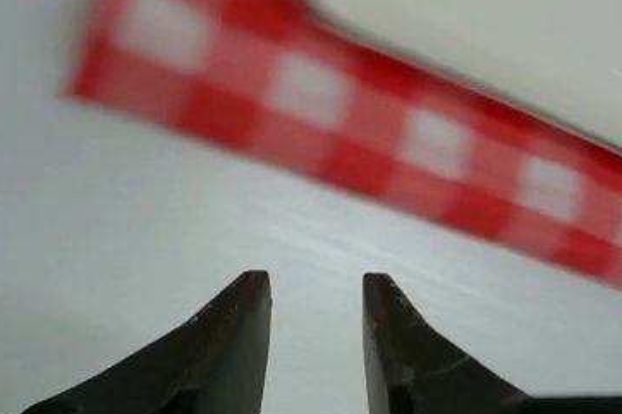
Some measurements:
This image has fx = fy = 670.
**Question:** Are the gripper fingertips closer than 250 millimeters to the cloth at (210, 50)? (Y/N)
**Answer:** Y.

